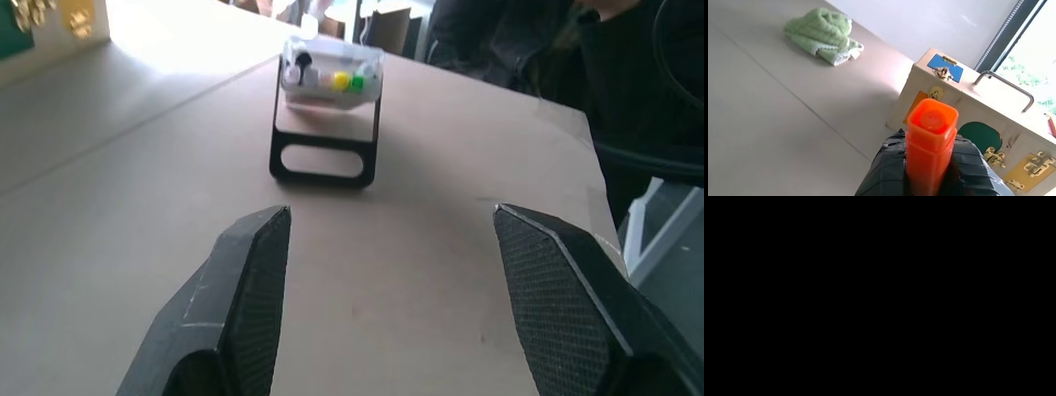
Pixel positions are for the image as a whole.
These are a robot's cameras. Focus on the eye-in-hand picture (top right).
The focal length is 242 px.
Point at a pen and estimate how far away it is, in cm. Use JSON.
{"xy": [930, 139], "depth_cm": 6.1}
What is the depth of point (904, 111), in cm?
38.4
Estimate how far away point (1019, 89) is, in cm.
36.7
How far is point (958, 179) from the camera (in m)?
0.065
